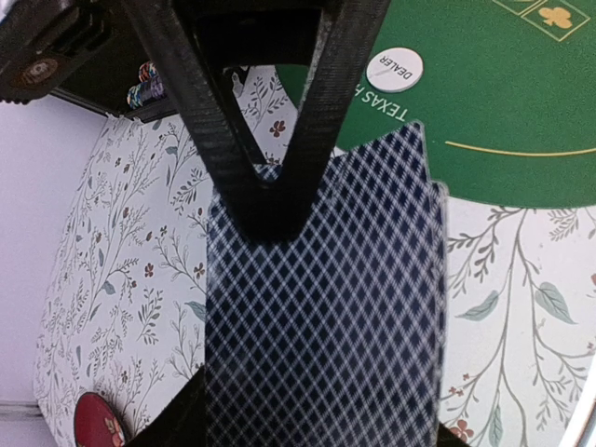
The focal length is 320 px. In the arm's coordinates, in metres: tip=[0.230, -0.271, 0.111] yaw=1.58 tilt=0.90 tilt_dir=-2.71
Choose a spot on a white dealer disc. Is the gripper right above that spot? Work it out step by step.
White dealer disc: pixel (395, 67)
Spot straight below the gripper: (296, 380)
Offset right in the picture ≈ 0.040 m
Offset up in the picture ≈ 0.212 m
Picture right, in the arm's axes = (cos(yaw), sin(yaw)) = (cos(1.58), sin(1.58)) = (-0.009, 1.000)
Picture up, in the arm's axes = (-sin(yaw), cos(yaw)) = (-1.000, -0.009)
Move = offset right · picture right + offset up · picture up = 0.040 · (-0.009, 1.000) + 0.212 · (-1.000, -0.009) = (-0.212, 0.038) m
Goal = tip + move = (0.230, -0.271) + (-0.212, 0.038) = (0.018, -0.233) m
Length of the move = √((-0.212)² + 0.038²) = 0.215 m
Lined up (within 0.02 m)? 0.215 ≥ 0.02, so no
